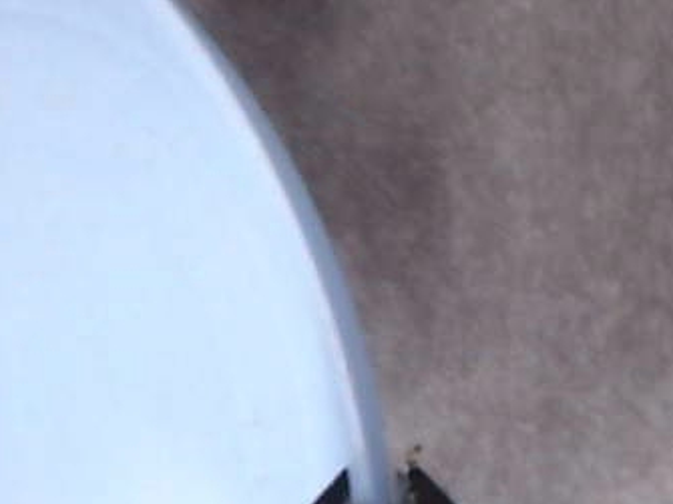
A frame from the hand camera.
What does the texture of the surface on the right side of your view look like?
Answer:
mottled greyish brown
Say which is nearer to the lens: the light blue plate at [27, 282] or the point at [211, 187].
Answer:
the point at [211, 187]
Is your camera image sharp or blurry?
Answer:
somewhat blurry
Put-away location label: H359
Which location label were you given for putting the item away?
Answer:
H359
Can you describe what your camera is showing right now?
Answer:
I see part of a pale blue round object, like a plate, on a mottled greyish-brown surface, with dark gripper tips at the bottom edge.
